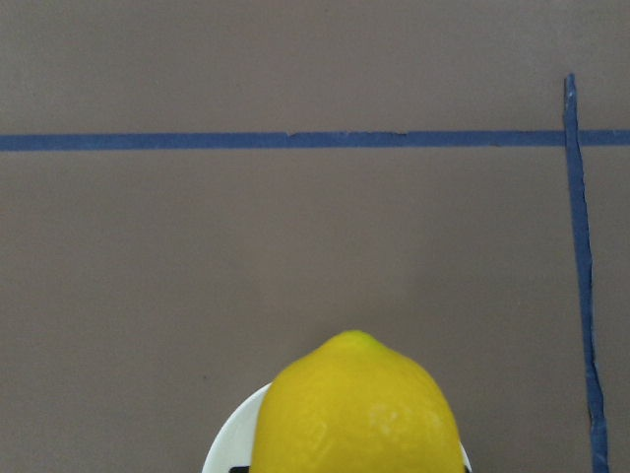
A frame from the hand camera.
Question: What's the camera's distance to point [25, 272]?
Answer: 0.258m

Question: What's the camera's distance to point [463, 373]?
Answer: 0.254m

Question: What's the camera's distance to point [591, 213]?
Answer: 0.267m

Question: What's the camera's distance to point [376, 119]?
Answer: 0.271m

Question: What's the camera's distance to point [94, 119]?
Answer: 0.268m

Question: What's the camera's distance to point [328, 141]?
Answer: 0.269m

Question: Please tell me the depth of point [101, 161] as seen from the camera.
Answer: 0.266m

